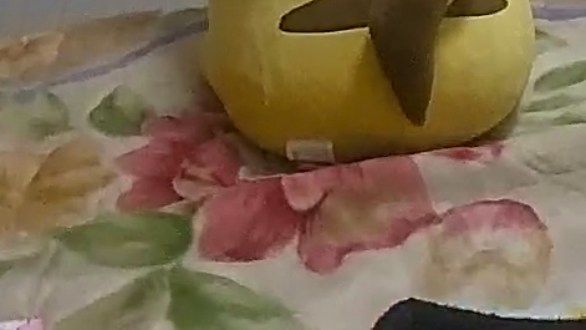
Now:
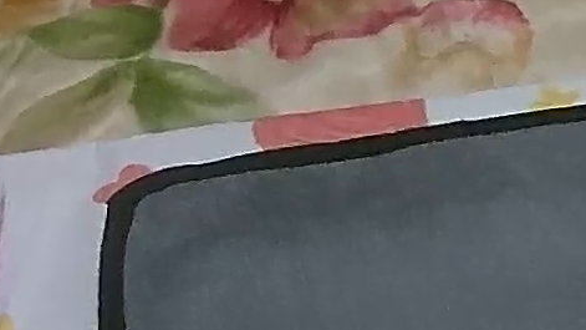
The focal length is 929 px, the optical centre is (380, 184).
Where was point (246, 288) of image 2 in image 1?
out of view
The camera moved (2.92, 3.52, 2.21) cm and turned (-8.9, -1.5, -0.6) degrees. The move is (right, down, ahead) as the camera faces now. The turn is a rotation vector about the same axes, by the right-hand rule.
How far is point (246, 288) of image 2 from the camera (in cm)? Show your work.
In image 1: out of view, so can't triangulate
Estimated depth: about 30.3 cm
